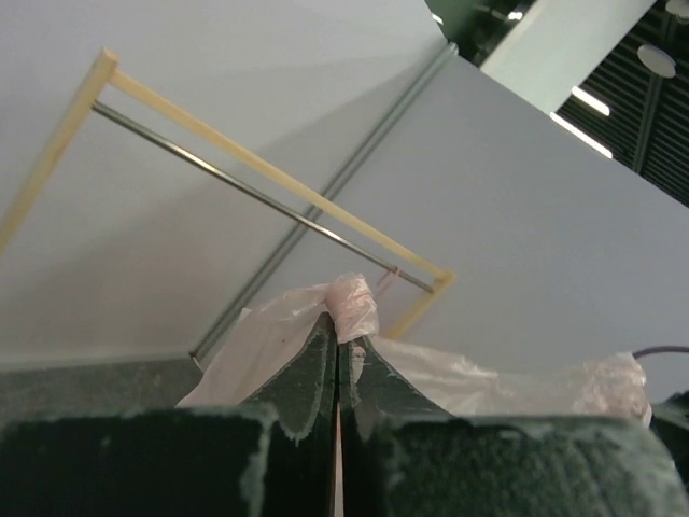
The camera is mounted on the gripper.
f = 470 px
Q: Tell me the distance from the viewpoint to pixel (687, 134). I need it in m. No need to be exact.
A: ~2.86 m
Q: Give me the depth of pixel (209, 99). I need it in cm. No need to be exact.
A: ~72 cm
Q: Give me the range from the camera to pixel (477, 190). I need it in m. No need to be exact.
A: ~0.93 m
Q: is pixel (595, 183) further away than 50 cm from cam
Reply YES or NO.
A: YES
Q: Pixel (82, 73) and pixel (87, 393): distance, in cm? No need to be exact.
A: ~58 cm
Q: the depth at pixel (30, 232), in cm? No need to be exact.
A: ~68 cm
